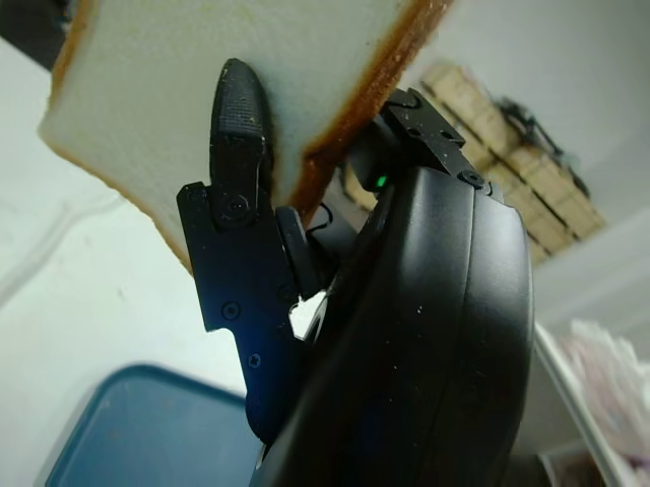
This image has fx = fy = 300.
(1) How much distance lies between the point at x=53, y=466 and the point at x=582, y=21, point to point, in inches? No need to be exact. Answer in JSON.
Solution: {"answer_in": 156}
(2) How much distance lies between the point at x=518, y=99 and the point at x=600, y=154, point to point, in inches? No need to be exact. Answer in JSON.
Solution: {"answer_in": 40}
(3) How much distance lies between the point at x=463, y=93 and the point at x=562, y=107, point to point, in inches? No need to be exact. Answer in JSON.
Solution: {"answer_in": 36}
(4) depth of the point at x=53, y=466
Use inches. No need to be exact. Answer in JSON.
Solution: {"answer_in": 8}
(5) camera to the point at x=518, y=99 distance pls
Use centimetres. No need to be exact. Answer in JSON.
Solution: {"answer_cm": 304}
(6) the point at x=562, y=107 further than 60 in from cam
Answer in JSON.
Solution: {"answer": true}
